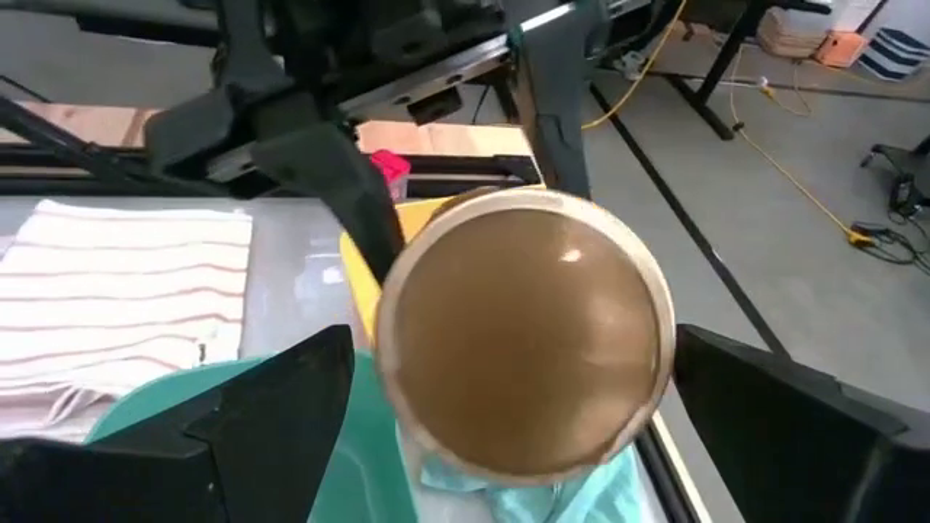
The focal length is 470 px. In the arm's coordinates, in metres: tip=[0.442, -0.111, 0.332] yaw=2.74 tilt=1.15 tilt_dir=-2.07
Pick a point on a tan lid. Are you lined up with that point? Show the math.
Tan lid: pixel (523, 342)
Spot straight below the gripper: (519, 341)
Error right in the picture: about -0.002 m
Error up in the picture: about -0.006 m
Picture right, in the arm's axes = (cos(yaw), sin(yaw)) = (cos(2.74), sin(2.74)) = (-0.920, 0.391)
Picture up, in the arm's axes = (-sin(yaw), cos(yaw)) = (-0.391, -0.920)
Move = error right * picture right + error up * picture up = -0.002 * (-0.920, 0.391) + (-0.006) * (-0.391, -0.920) = (0.004, 0.005) m
Goal = tip + move = (0.442, -0.111) + (0.004, 0.005) = (0.446, -0.106) m
Length of the move = sqrt(0.004^2 + 0.005^2) = 0.006 m
Lined up (within 0.02 m)? 0.006 < 0.02, so yes
